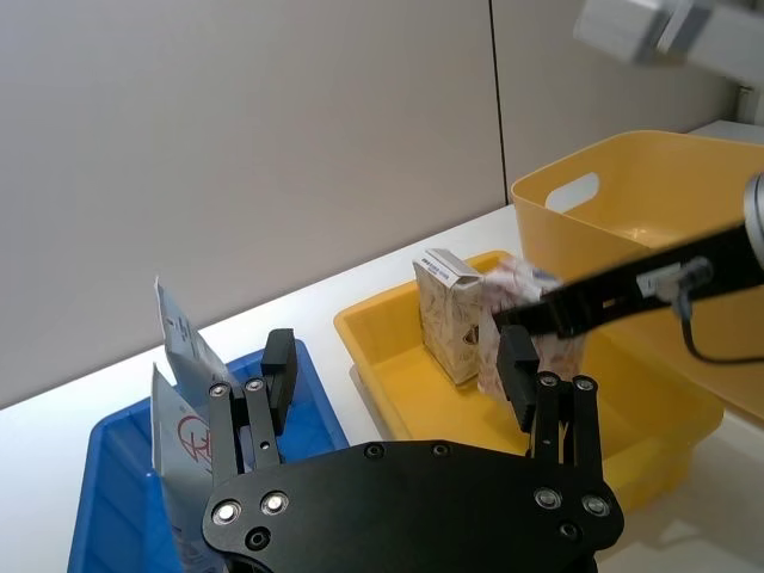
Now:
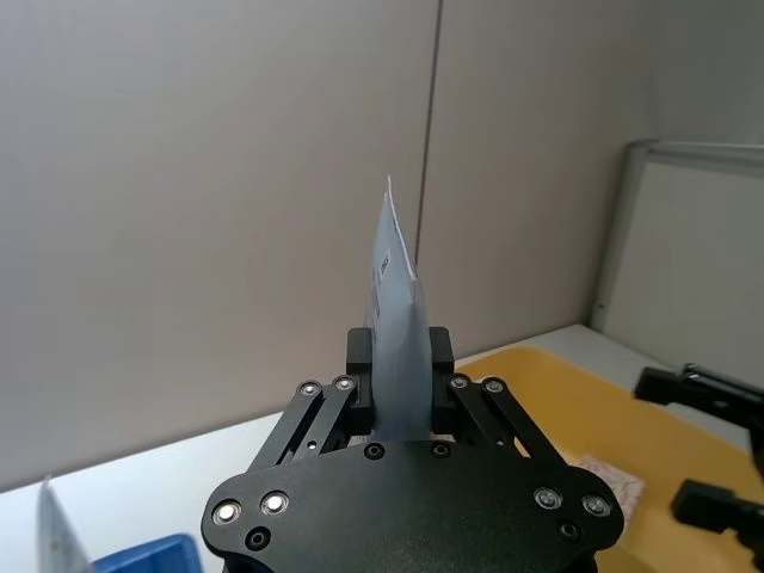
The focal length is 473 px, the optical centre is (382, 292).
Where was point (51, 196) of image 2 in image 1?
[137, 48]
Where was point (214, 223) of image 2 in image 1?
[287, 50]
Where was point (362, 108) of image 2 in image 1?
out of view
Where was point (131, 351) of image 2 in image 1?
[246, 195]
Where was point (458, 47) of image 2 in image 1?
out of view
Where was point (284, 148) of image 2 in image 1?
out of view
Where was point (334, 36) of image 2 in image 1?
out of view
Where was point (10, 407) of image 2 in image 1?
[165, 255]
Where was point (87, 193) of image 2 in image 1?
[165, 39]
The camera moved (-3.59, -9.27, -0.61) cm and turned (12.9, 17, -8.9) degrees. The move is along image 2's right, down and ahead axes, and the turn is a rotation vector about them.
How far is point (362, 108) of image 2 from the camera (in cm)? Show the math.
Same point in image 1: out of view, so can't triangulate
Depth by eye ≈ 53.3 cm
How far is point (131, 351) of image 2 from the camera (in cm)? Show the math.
Same point in image 1: (246, 195)
Lens distortion: small
Corrected for the turn = (246, 195) rotated by (-12.9, -17, 8.9) degrees = (92, 264)
Parallax in y = 264 - 351 = -87 px
Pixels from centre = 264 - 292 = -28 px
Depth = (focal length × move down - pixels from centre × move ahead) / parallax = (473 × (-9.27) - (-28) × (-0.61)) / (-87) = (-4384.71 - 17.08) / (-87) = -4401.79 / (-87) = 50.6 cm
